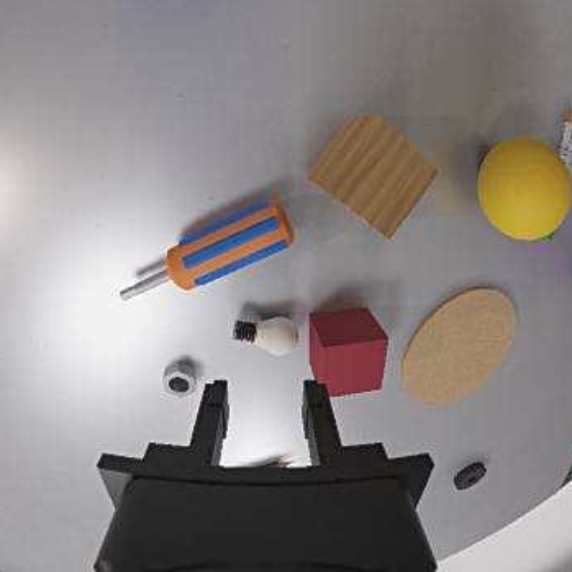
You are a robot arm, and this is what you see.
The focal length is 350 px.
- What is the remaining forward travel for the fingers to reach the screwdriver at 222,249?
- 5 centimeters
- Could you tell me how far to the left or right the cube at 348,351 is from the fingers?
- right: 4 centimeters
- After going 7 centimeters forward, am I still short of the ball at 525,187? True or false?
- false
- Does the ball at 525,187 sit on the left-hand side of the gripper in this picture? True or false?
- false
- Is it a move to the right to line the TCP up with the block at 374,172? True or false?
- true
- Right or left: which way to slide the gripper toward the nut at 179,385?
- left
